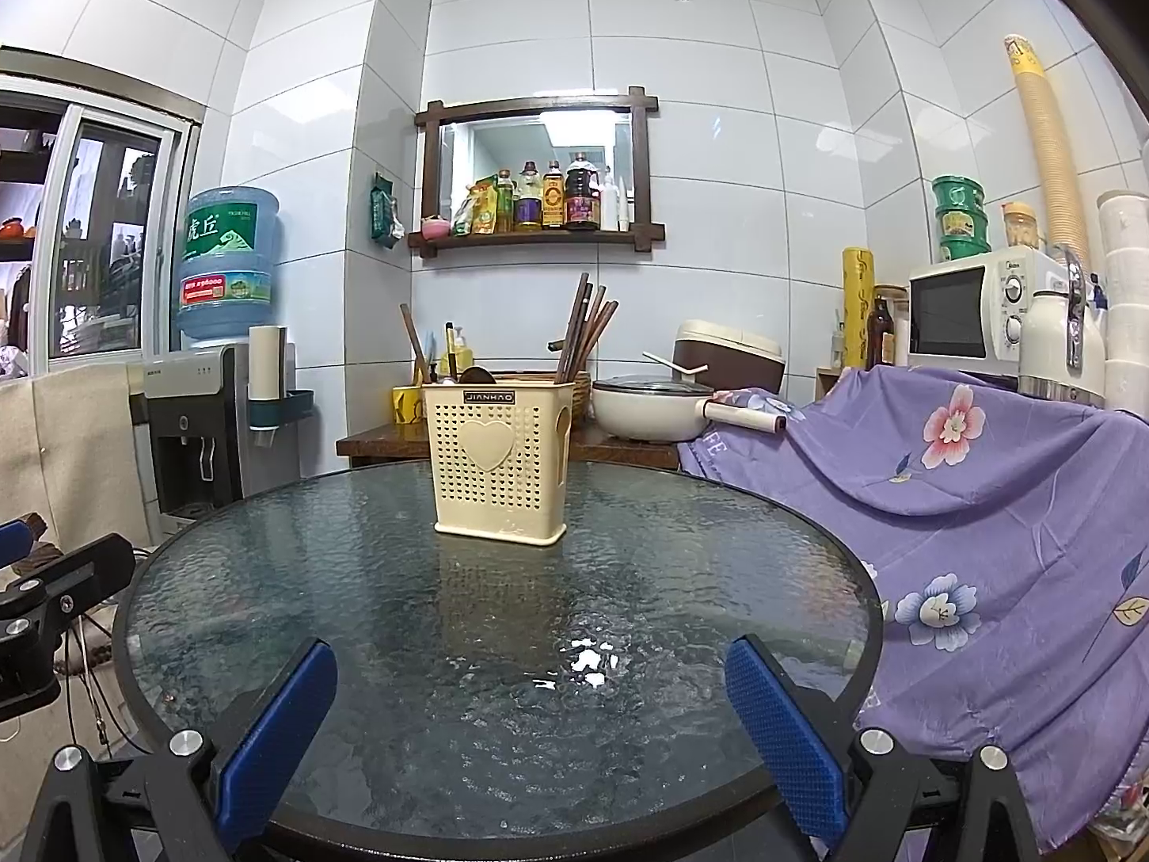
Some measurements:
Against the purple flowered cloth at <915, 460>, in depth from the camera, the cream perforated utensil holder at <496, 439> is closer.
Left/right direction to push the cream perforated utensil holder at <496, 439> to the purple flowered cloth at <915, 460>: right.
